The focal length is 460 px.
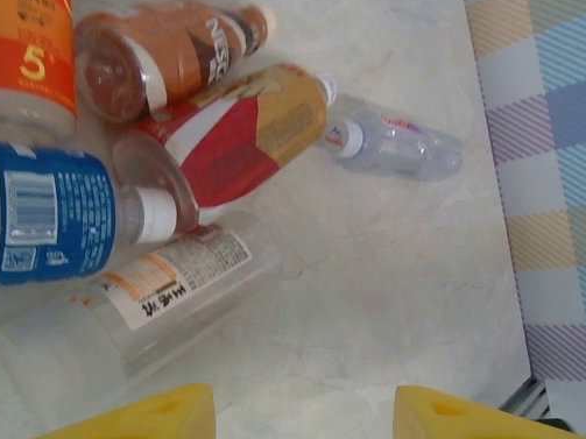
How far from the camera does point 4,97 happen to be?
19.2cm

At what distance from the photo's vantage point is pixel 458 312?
0.549 metres

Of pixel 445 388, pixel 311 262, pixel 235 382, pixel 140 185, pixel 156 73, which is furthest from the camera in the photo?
pixel 445 388

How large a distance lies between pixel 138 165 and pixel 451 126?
472 millimetres

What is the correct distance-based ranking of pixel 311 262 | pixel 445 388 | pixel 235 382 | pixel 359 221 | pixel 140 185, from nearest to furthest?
pixel 140 185 < pixel 235 382 < pixel 311 262 < pixel 359 221 < pixel 445 388

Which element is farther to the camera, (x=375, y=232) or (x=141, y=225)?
(x=375, y=232)

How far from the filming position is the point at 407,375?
17.96 inches

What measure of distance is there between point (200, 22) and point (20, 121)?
0.120m

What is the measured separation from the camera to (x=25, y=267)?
19.2 centimetres

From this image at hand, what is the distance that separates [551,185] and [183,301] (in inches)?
24.94

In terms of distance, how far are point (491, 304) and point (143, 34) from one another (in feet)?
1.820

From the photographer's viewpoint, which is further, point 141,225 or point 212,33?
point 212,33

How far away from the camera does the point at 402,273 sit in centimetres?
47.9

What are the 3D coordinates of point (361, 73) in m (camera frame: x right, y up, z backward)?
(0.072, 0.152, -0.482)

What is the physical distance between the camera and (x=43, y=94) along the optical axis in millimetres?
202

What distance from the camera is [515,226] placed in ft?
2.358

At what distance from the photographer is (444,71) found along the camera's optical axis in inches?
24.39

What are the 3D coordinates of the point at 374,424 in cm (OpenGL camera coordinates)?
(7.5, -18.7, -40.9)

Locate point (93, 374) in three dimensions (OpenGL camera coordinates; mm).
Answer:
(-89, -70, -203)

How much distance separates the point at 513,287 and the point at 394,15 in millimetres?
422

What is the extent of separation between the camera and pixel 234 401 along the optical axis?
0.312 m

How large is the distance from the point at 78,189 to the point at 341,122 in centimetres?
23.8
